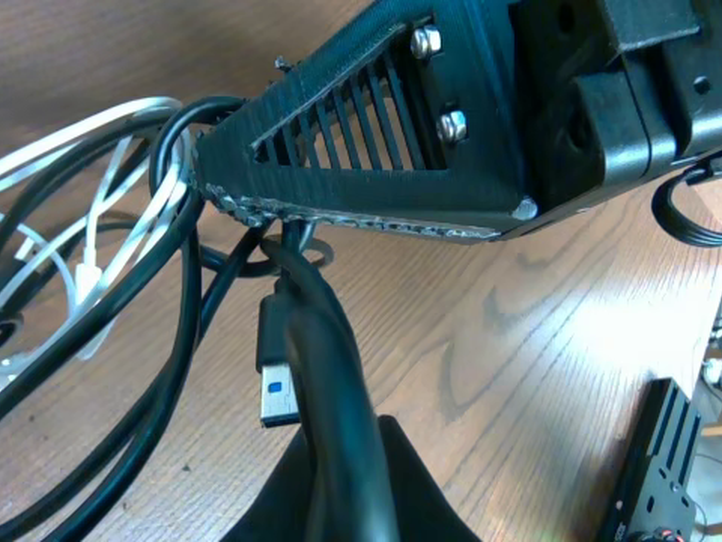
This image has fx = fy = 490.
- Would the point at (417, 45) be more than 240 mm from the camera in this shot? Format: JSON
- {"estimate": false}
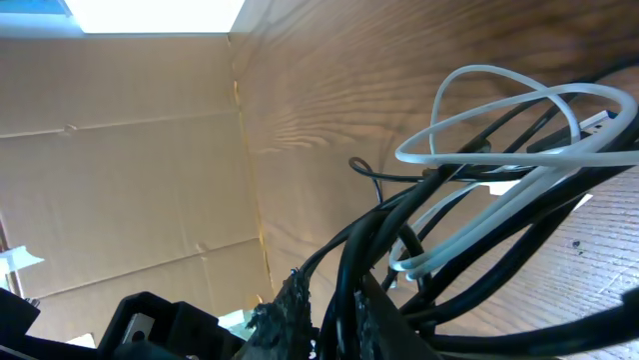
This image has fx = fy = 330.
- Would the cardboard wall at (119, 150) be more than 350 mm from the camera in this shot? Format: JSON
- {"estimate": true}
